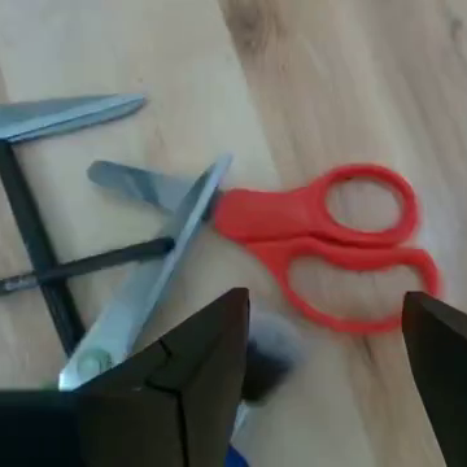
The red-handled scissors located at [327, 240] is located 36 mm from the end effector's fingertips.
